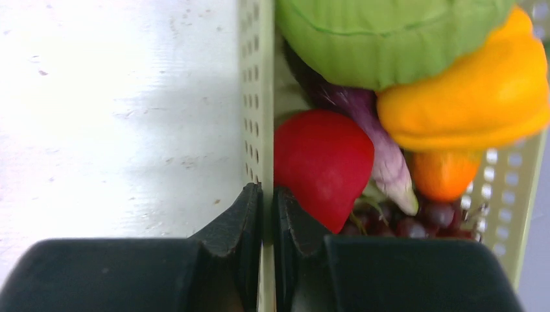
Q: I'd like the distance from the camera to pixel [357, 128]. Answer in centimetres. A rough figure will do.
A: 17 cm.
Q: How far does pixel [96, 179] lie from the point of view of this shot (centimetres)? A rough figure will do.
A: About 18 cm from the camera.
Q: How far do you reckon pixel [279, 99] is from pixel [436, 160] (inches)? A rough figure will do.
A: It comes to 4 in.
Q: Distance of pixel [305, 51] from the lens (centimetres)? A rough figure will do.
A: Roughly 14 cm.
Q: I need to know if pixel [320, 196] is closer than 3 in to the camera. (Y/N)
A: N
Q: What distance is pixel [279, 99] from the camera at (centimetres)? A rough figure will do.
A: The camera is 19 cm from pixel [279, 99].
